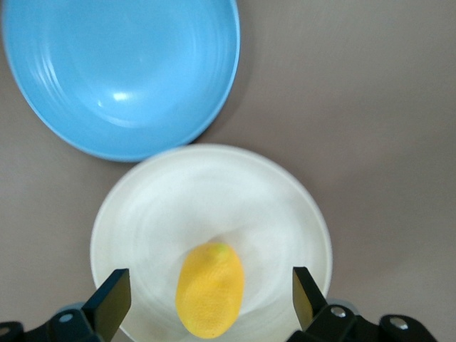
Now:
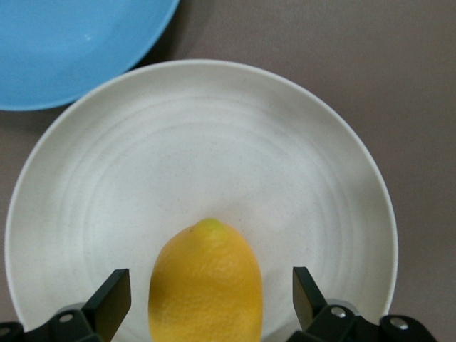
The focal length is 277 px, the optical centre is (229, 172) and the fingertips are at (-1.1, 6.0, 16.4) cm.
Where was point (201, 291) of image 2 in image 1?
[208, 285]
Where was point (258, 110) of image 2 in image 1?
[260, 176]
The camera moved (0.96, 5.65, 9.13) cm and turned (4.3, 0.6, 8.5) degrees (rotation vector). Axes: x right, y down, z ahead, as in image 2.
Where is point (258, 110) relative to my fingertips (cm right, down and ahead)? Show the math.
Match in image 1: (260, 176)
Lens distortion: small
Without the rotation = (260, 176) rotated by (-4.3, -0.6, -8.5) degrees = (259, 192)
Disparity in y = 192 - 110 = 82 px
Pixels from centre = 192 - 172 = 20 px
Depth = (focal length * move down - pixels from centre * move ahead) / disparity = (277 * 5.65 - 20 * 9.13) / 82 = (1565.05 - 182.6) / 82 = 1382.45 / 82 = 16.9 cm
Right of the camera = (x - centre x) * depth / focal length = (258 - 229) * 16.9 / 277 = 1.8 cm
Down from the camera = (y - centre y) * depth / focal length = (110 - 172) * 16.9 / 277 = -3.8 cm
Offset = (right, down, depth) - fingertips = (1.8, -3.8, 16.9) - (-1.1, 6.0, 16.4) = (2.9, -9.8, 0.5) cm
Between the fingers? no
